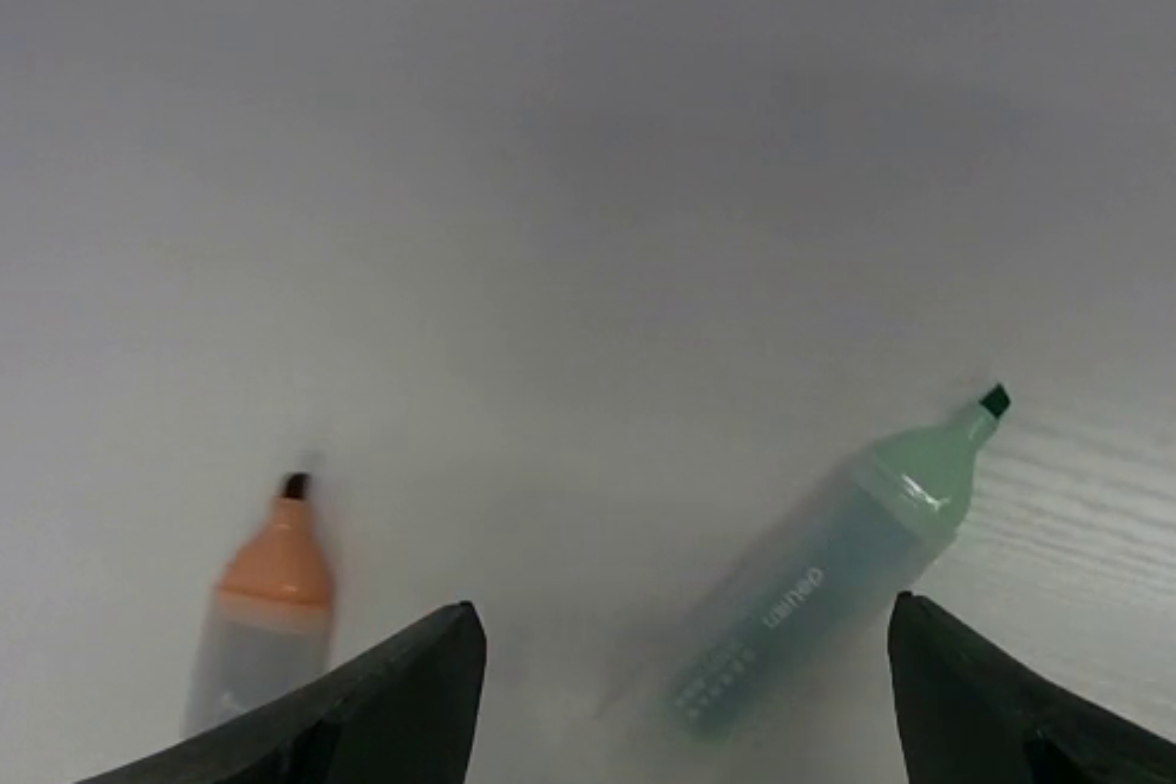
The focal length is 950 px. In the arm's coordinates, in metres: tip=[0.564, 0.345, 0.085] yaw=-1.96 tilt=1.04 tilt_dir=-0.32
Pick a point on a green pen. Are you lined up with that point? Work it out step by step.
Green pen: at (821, 575)
Going straight down, the gripper lands at: (717, 626)
Error right in the image ≈ 0.021 m
Error up in the image ≈ 0.010 m
Image right, in the arm's axes = (cos(yaw), sin(yaw)) = (cos(-1.96), sin(-1.96)) = (-0.379, -0.925)
Image up, in the arm's axes = (-sin(yaw), cos(yaw)) = (0.925, -0.379)
Move = error right × image right + error up × image up = 0.021 × (-0.379, -0.925) + 0.010 × (0.925, -0.379) = (0.001, -0.023) m
Target = tip + move = (0.564, 0.345) + (0.001, -0.023) = (0.565, 0.322) m
Length of the move = √(0.001² + (-0.023)²) = 0.023 m
Lined up (within 0.02 m)? 0.023 ≥ 0.02, so no
